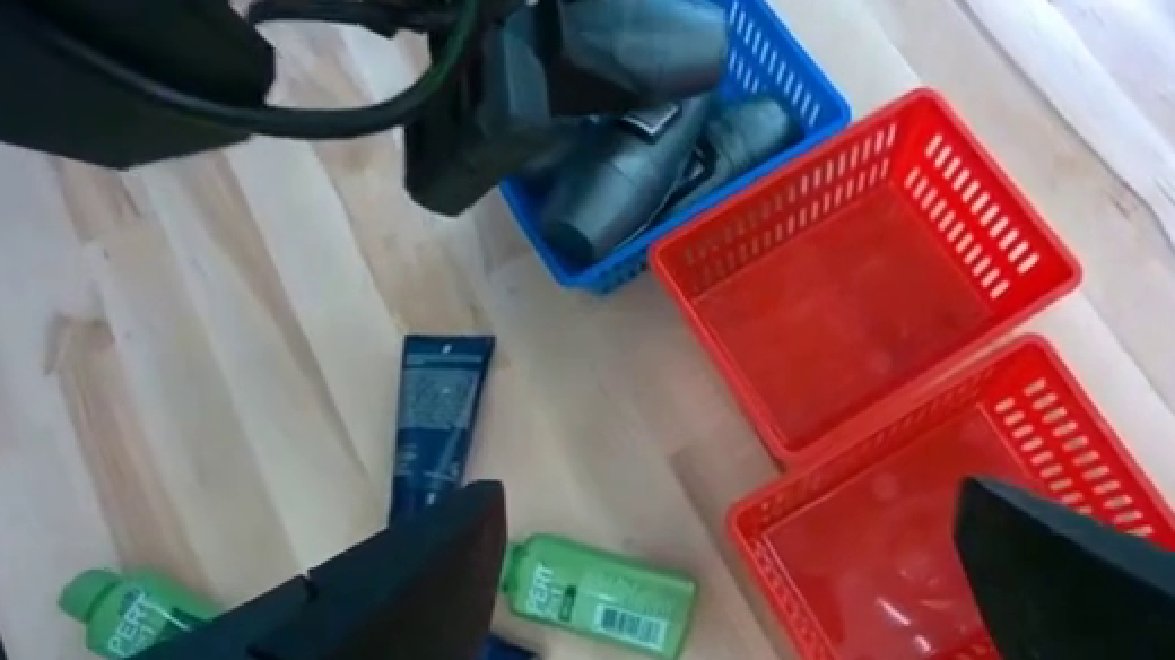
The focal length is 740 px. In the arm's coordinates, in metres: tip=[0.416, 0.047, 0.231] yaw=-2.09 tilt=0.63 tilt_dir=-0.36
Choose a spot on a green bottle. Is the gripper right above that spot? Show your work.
Green bottle: at (597, 600)
Where the gripper would land: (760, 570)
Offset right in the picture ≈ -0.070 m
Offset up in the picture ≈ -0.011 m
Picture right, in the arm's axes = (cos(yaw), sin(yaw)) = (cos(-2.09), sin(-2.09)) = (-0.496, -0.868)
Picture up, in the arm's axes = (-sin(yaw), cos(yaw)) = (0.868, -0.496)
Move = offset right × picture right + offset up × picture up = -0.070 × (-0.496, -0.868) + (-0.011) × (0.868, -0.496) = (0.025, 0.066) m
Goal = tip + move = (0.416, 0.047) + (0.025, 0.066) = (0.441, 0.113) m
Length of the move = √(0.025² + 0.066²) = 0.071 m
Lined up (within 0.02 m)? 0.071 ≥ 0.02, so no
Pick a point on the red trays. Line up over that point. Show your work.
Red trays: at (864, 263)
Where the gripper would land: (760, 570)
Offset right in the picture ≈ 0.056 m
Offset up in the picture ≈ 0.153 m
Picture right, in the arm's axes = (cos(yaw), sin(yaw)) = (cos(-2.09), sin(-2.09)) = (-0.496, -0.868)
Picture up, in the arm's axes = (-sin(yaw), cos(yaw)) = (0.868, -0.496)
Move = offset right × picture right + offset up × picture up = 0.056 × (-0.496, -0.868) + 0.153 × (0.868, -0.496) = (0.105, -0.124) m
Goal = tip + move = (0.416, 0.047) + (0.105, -0.124) = (0.521, -0.077) m
Length of the move = √(0.105² + (-0.124)²) = 0.162 m
Lined up before the move (within 0.02 m)? 0.162 ≥ 0.02, so no
